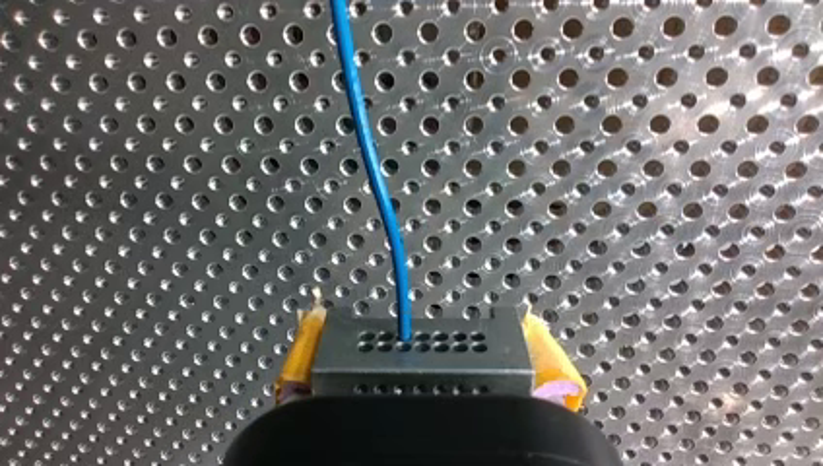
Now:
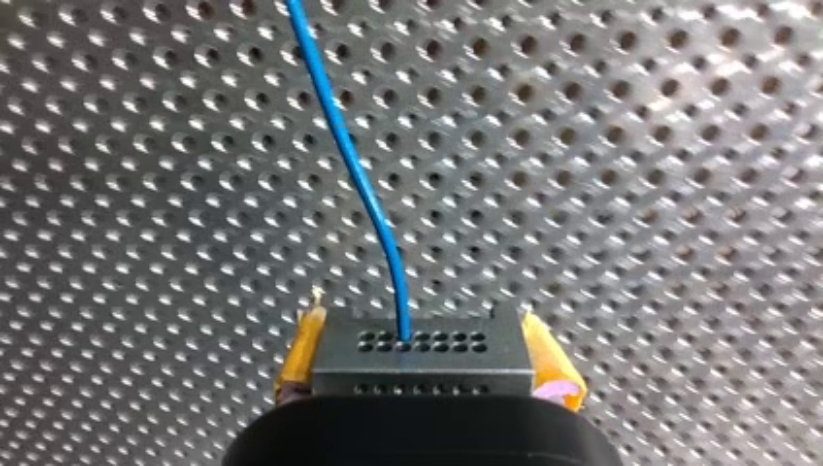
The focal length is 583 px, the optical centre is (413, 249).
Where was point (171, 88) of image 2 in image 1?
[265, 112]
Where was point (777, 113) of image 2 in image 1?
out of view
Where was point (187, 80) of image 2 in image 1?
[280, 105]
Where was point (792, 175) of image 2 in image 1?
out of view
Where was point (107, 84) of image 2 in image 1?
[201, 107]
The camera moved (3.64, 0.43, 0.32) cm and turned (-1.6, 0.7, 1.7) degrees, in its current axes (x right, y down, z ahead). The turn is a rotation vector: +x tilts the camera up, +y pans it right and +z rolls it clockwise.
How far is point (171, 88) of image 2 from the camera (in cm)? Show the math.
In image 1: (265, 112)
Lens distortion: small
Without the rotation = (265, 112) rotated by (1.6, -0.7, -1.7) degrees = (252, 99)
Shift in x = 252 - 171 = 81 px
Pixels from centre = 252 - 413 = -161 px
Depth = (focal length · move right - pixels from centre · move ahead) / shift = (583 · 3.64 - (-161) · 0.32) / 81 = (2122.12 - (-51.52)) / 81 = 2173.64 / 81 = 26.8 cm
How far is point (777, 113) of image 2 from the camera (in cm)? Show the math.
In image 1: out of view, so can't triangulate
Depth by eye ≈ 24.7 cm
